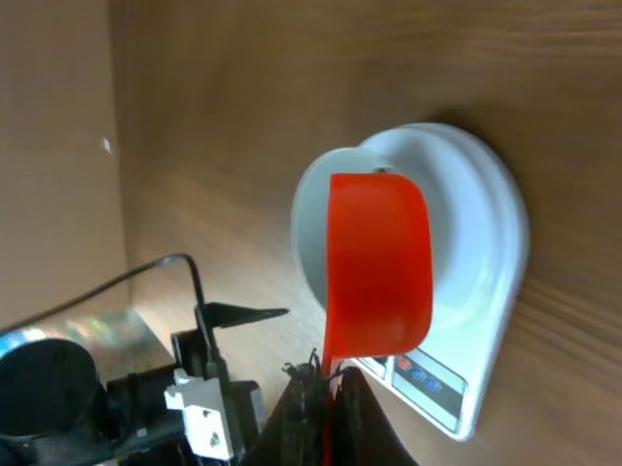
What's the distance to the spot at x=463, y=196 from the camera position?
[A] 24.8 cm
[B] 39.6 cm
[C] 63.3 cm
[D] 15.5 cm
A
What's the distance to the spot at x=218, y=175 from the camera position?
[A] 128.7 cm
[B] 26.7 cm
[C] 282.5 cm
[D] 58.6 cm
D
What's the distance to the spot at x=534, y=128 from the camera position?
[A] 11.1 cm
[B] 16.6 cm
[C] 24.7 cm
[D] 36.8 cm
C
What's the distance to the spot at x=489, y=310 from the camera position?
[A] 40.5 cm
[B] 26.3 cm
B
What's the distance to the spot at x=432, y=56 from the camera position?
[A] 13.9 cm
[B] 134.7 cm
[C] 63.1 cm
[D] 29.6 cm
D
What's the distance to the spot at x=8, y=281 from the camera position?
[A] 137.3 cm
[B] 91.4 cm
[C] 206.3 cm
B
